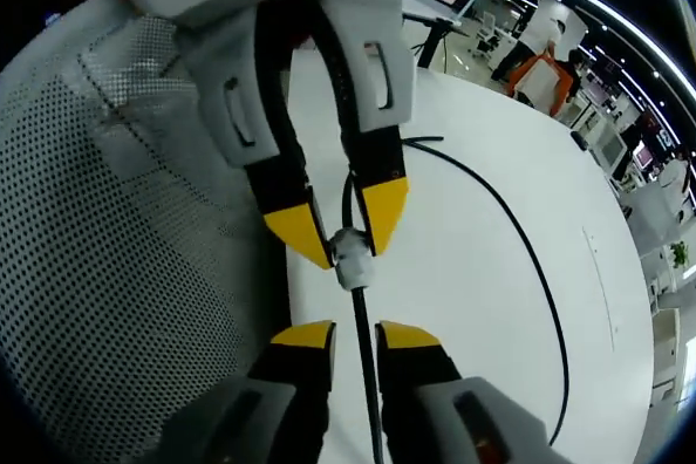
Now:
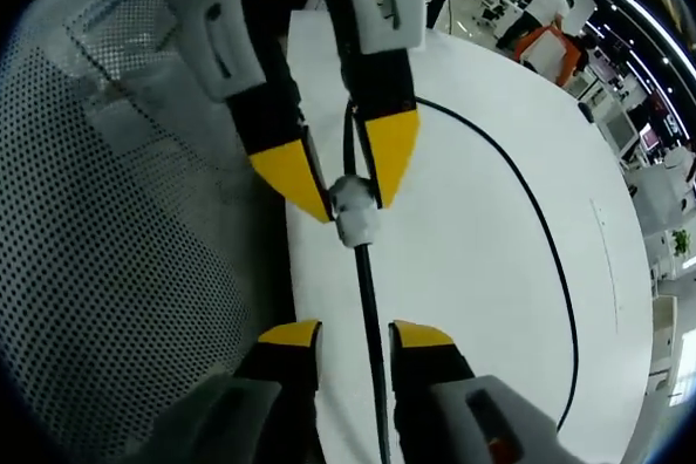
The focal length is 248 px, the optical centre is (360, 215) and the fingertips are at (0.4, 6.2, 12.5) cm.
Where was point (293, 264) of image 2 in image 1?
[291, 284]
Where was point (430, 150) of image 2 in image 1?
[422, 191]
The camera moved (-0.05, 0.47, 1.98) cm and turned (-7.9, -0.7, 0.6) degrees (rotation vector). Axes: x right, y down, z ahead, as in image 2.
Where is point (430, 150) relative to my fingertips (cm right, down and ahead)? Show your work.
In image 1: (422, 191)
Lens distortion: small
Corrected for the turn = (422, 191) rotated by (7.9, 0.7, -0.6) degrees = (426, 155)
Shift in y = 155 - 150 = 5 px, too small to triangulate
Depth by eye ~ 26.1 cm
Right of the camera ~ 7.7 cm
Down from the camera ~ -7.2 cm
Offset = (right, down, depth) - fingertips = (7.7, -7.2, 26.1) - (0.4, 6.2, 12.5) = (7.3, -13.4, 13.6) cm
Between the fingers? no
